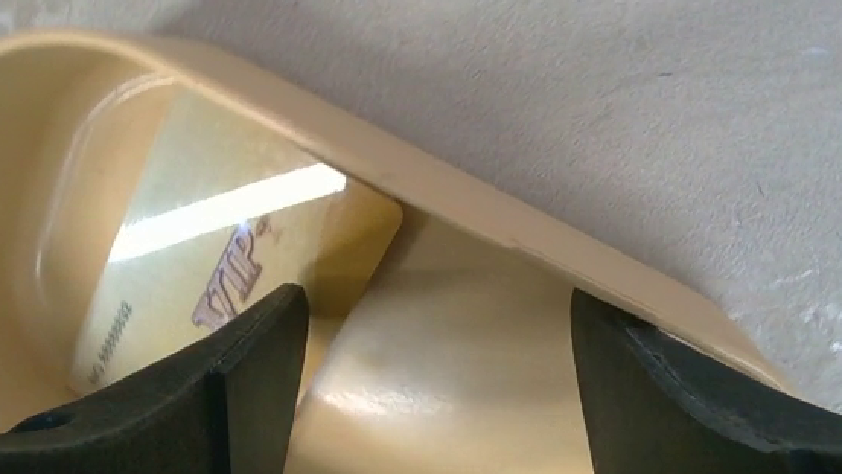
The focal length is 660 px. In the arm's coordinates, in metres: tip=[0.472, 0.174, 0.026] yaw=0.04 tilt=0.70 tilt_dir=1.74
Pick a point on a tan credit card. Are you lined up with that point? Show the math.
Tan credit card: pixel (251, 220)
Where the gripper would land if it went straight down: (444, 283)
Error right in the image ≈ -0.042 m
Error up in the image ≈ 0.017 m
Image right, in the arm's axes = (cos(yaw), sin(yaw)) = (cos(0.04), sin(0.04)) = (0.999, 0.040)
Image up, in the arm's axes = (-sin(yaw), cos(yaw)) = (-0.040, 0.999)
Move = error right × image right + error up × image up = -0.042 × (0.999, 0.040) + 0.017 × (-0.040, 0.999) = (-0.043, 0.015) m
Goal = tip + move = (0.472, 0.174) + (-0.043, 0.015) = (0.429, 0.189) m
Length of the move = √((-0.043)² + 0.015²) = 0.046 m
Lined up (within 0.02 m)? 0.046 ≥ 0.02, so no
